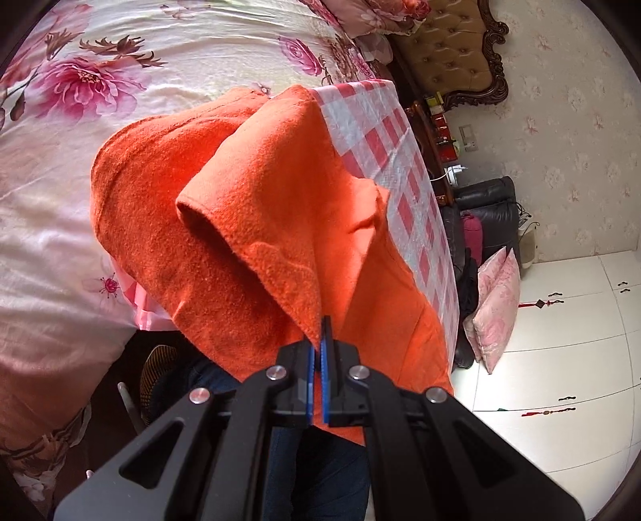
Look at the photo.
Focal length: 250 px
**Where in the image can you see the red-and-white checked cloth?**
(396, 160)

